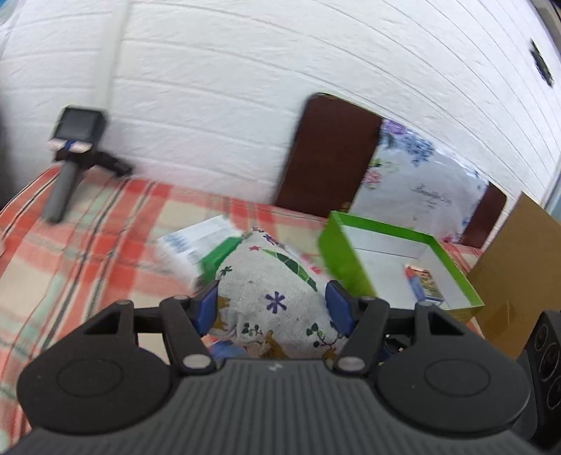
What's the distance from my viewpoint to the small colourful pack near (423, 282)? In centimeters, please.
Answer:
42.5 centimeters
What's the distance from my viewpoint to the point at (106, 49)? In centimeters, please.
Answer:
31.4 centimeters
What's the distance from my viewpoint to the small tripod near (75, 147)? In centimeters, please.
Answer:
28.9 centimeters
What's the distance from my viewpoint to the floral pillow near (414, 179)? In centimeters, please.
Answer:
55.1 centimeters
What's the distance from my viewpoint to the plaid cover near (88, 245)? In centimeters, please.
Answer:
28.0 centimeters
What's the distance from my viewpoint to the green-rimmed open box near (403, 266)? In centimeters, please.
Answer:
48.5 centimeters
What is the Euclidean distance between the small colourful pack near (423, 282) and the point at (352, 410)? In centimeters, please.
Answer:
46.8 centimeters
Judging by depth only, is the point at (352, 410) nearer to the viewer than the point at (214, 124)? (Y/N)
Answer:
Y
